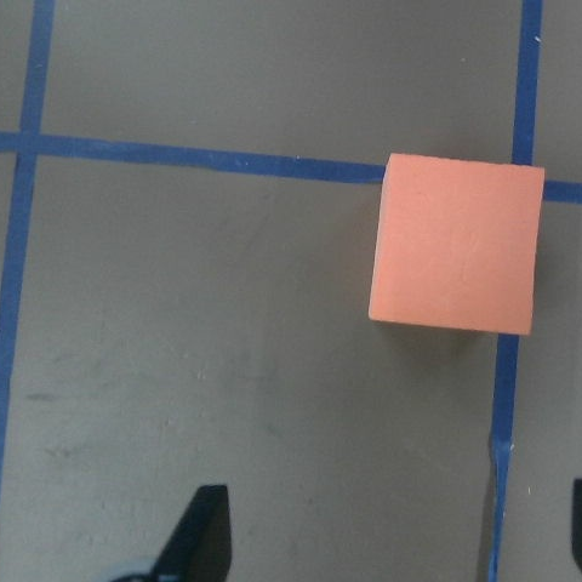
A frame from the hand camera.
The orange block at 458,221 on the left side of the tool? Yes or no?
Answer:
no
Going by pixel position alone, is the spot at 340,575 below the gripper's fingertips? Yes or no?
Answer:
yes
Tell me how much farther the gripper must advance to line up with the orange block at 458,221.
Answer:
~5.8cm
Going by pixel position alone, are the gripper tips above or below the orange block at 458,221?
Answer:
below
